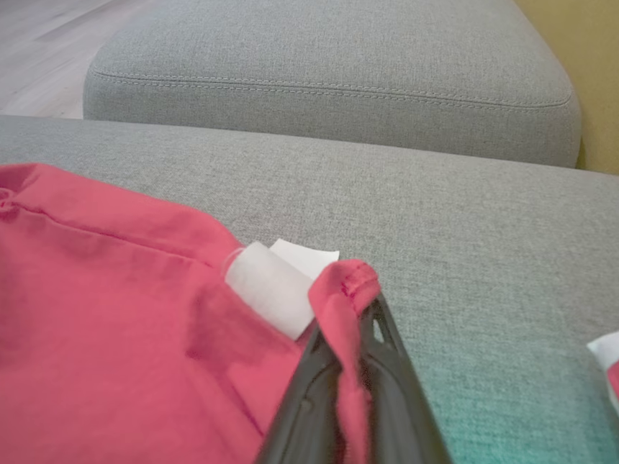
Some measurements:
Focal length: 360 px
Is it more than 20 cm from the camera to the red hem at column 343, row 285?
no
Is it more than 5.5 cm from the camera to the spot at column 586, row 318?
yes
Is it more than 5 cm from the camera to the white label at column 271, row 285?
yes
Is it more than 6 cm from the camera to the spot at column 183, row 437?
yes
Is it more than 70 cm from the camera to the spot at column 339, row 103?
no
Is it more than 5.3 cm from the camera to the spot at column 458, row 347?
yes
